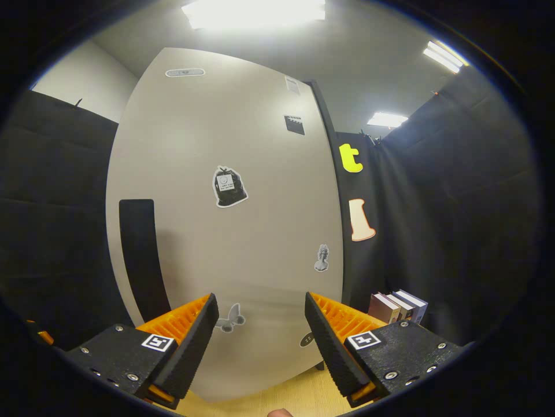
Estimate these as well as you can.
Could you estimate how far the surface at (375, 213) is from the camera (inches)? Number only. 40.1
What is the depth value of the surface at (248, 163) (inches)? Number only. 8.8
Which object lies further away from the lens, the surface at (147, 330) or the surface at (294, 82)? surface at (294, 82)
